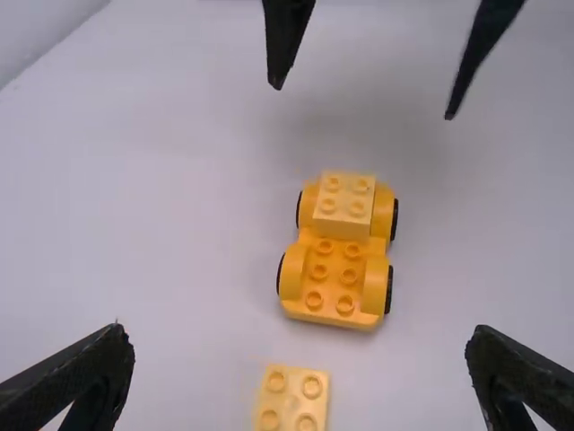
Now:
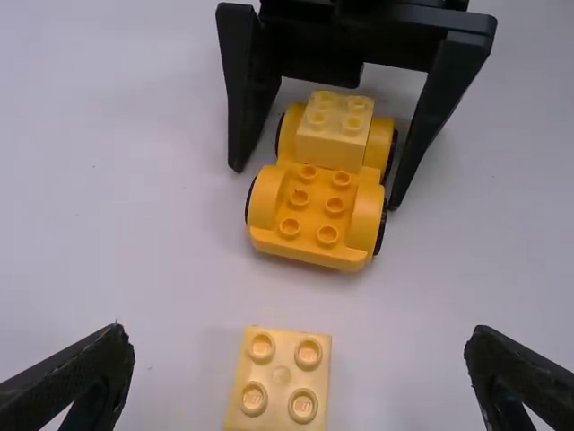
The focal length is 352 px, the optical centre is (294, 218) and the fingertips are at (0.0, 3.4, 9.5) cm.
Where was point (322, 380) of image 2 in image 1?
[322, 407]
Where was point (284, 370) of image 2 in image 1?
[293, 399]
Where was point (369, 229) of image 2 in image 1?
[379, 295]
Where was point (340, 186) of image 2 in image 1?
[352, 257]
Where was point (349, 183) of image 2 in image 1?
[359, 255]
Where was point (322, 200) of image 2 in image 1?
[338, 272]
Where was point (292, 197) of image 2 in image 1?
[314, 271]
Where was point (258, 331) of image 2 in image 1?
[274, 369]
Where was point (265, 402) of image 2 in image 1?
[278, 423]
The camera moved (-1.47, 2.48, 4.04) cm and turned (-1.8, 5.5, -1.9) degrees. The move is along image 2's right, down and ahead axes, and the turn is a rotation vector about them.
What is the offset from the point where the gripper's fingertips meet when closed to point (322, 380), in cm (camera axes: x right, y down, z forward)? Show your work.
Same point in image 1: (322, 407)
Lens distortion: small
Without the rotation = (322, 407) rotated by (1.8, -5.5, 1.9) degrees = (282, 393)
Parallax in x = 282 - 322 = -40 px
Pixels from centre = 282 - 294 = -12 px
Depth = (focal length * move right - pixels from centre * move ahead) / parallax = (352 * (-1.47) - (-12) * 4.04) / (-40) = (-517.44 - (-48.48)) / (-40) = -468.96 / (-40) = 11.7 cm
Right of the camera = (x - centre x) * depth / focal length = (322 - 294) * 11.7 / 352 = 0.9 cm
Down from the camera = (y - centre y) * depth / focal length = (380 - 218) * 11.7 / 352 = 5.4 cm
Offset = (right, down, depth) - fingertips = (0.9, 5.4, 11.7) - (0.0, 3.4, 9.5) = (0.9, 2.0, 2.2) cm
Would the fingertips close on that exact spot? no
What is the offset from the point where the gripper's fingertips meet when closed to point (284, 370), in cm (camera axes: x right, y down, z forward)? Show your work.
Same point in image 1: (293, 399)
Lens distortion: small
Without the rotation = (293, 399) rotated by (1.8, -5.5, 1.9) degrees = (254, 386)
Parallax in x = 254 - 284 = -30 px
Pixels from centre = 254 - 294 = -40 px
Depth = (focal length * move right - pixels from centre * move ahead) / parallax = (352 * (-1.47) - (-40) * 4.04) / (-30) = (-517.44 - (-161.6)) / (-30) = -355.84 / (-30) = 11.9 cm
Right of the camera = (x - centre x) * depth / focal length = (284 - 294) * 11.9 / 352 = -0.3 cm
Down from the camera = (y - centre y) * depth / focal length = (370 - 218) * 11.9 / 352 = 5.1 cm
Offset = (right, down, depth) - fingertips = (-0.3, 5.1, 11.9) - (0.0, 3.4, 9.5) = (-0.3, 1.7, 2.4) cm
Would the fingertips close on that exact spot? no
